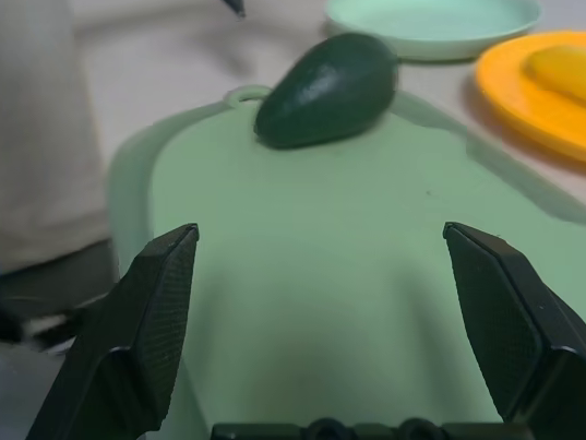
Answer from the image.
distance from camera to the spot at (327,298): 18 cm
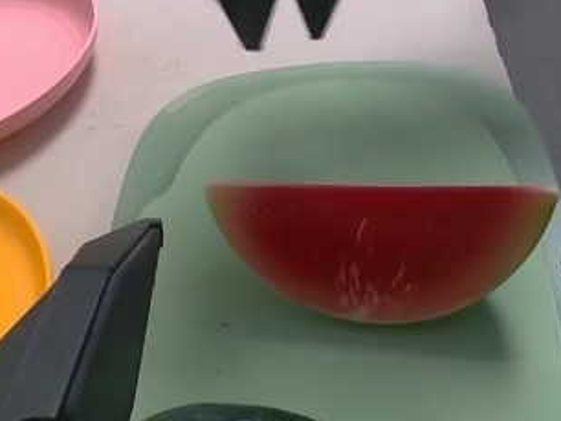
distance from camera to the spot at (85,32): 47 cm
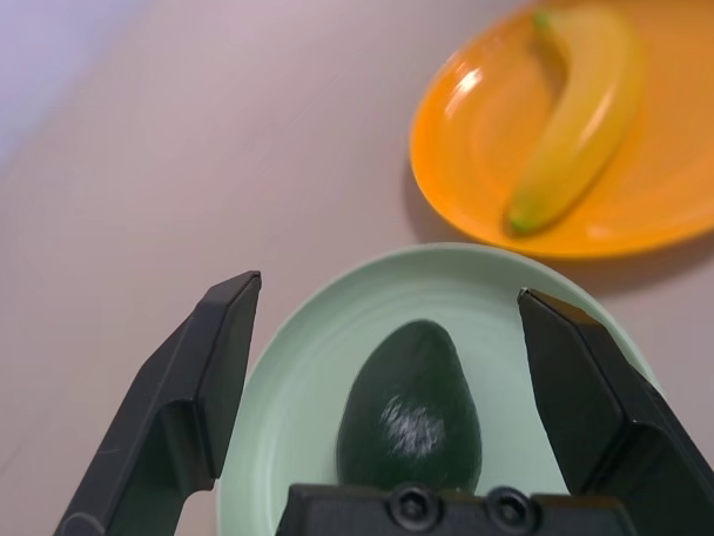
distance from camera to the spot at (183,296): 34 cm
